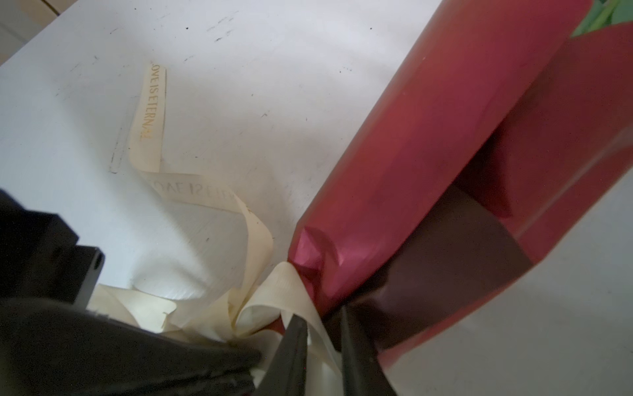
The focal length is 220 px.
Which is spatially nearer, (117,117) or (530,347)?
(530,347)

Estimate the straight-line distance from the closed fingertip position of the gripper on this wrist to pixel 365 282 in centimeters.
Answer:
2.4

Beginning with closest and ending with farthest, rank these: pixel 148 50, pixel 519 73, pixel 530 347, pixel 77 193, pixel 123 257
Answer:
pixel 519 73 < pixel 530 347 < pixel 123 257 < pixel 77 193 < pixel 148 50

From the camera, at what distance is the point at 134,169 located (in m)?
0.213

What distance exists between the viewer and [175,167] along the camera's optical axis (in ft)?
0.667

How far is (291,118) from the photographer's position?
0.195 meters

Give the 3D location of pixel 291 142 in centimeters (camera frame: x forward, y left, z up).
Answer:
(18.7, 2.7, 4.0)

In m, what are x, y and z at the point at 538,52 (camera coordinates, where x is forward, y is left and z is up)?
(0.084, -0.082, 0.050)

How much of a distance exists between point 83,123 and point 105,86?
0.165ft

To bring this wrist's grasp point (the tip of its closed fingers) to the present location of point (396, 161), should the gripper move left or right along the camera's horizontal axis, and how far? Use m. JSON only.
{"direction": "right", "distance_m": 0.031}

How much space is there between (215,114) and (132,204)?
10.7 centimetres

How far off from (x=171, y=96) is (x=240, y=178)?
137 mm

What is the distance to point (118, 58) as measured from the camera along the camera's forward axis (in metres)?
0.280

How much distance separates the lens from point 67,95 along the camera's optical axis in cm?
27.5

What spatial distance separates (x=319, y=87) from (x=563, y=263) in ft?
0.665

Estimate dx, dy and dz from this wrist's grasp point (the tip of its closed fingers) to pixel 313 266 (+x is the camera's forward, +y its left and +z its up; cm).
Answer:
(1.3, 0.4, 1.7)

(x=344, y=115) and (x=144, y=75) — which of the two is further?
(x=144, y=75)

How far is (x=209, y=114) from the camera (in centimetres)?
21.7

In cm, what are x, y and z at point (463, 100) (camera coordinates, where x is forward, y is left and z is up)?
(8.8, -5.5, 3.4)

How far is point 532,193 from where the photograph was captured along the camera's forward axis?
0.086 metres

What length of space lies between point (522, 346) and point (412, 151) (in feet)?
0.388

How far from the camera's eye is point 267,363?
102 mm

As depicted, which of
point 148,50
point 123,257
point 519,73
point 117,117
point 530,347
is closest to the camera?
point 519,73

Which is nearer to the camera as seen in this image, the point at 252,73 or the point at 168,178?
the point at 168,178

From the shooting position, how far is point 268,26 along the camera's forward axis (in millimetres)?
242

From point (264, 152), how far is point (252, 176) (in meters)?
0.022

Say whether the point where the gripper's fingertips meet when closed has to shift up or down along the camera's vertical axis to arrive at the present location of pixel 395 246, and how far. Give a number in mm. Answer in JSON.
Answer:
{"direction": "up", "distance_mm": 30}
